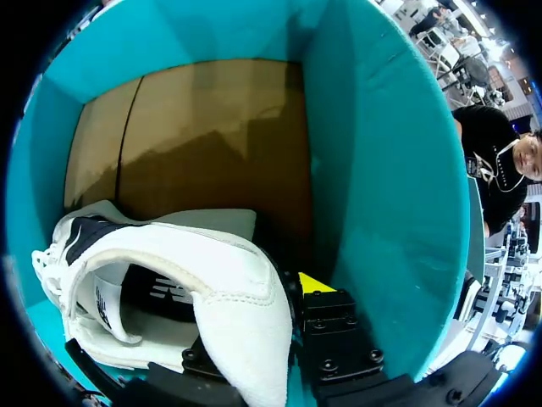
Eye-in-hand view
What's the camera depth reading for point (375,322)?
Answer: 2.9 inches
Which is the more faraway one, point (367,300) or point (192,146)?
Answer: Point (192,146)
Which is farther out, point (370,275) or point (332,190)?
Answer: Point (332,190)
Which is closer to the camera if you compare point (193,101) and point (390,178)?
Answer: Point (390,178)
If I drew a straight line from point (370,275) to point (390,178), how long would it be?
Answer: 2.0 inches
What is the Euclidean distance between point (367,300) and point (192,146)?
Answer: 7.2 inches
